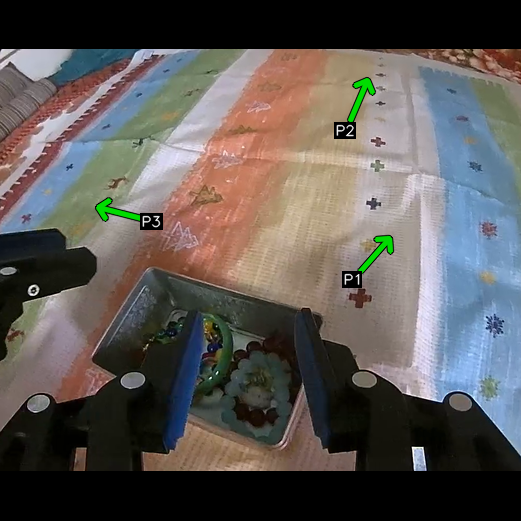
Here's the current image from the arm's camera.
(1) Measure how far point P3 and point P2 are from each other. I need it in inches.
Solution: 19.2 inches
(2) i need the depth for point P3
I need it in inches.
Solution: 14.9 inches
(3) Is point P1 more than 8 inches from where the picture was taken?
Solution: yes
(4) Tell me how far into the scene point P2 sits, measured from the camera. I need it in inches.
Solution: 19.2 inches
